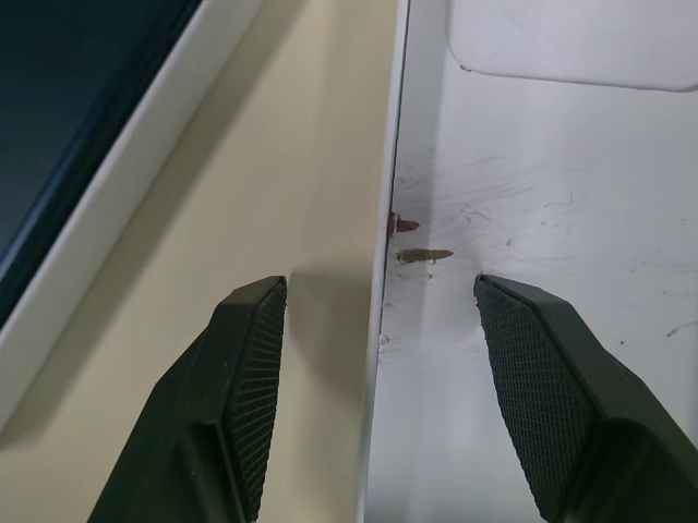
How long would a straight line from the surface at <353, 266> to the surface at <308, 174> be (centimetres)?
2.7 centimeters
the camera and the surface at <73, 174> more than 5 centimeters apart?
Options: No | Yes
Yes
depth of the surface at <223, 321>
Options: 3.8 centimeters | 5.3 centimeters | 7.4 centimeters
7.4 centimeters
